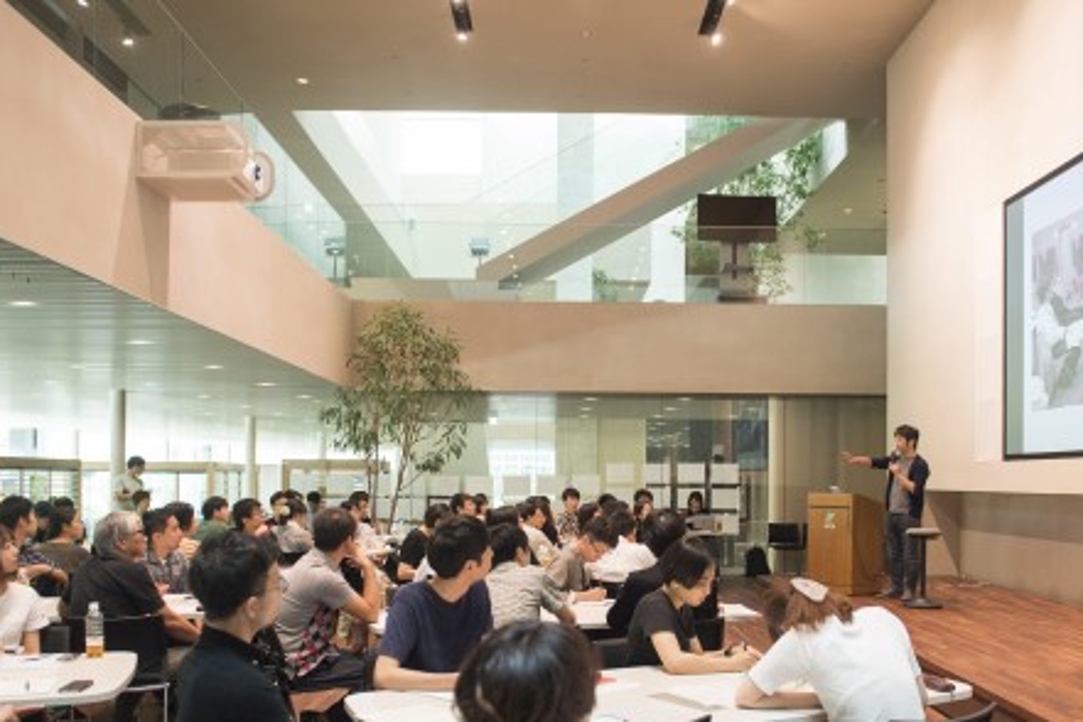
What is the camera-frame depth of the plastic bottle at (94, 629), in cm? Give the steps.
Opposite edges: (93, 601), (95, 657)
Real span across the view ≈ 29.4 cm
Apparent span = sqrt((95 - 93)^2 + (657 - 601)^2) = 56 px
Focal length ≈ 980 px
Depth = focal length * real span / apparent span = 980 * 29.4 / 56 = 514.5 cm
